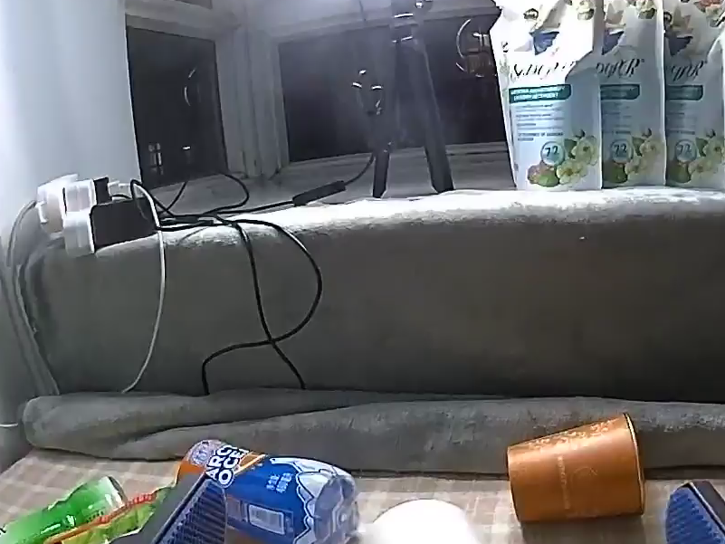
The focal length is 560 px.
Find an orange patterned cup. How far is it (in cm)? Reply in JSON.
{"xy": [586, 472], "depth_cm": 33.0}
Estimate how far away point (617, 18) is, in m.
0.448
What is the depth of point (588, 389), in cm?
43.5
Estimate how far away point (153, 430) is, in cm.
46.6
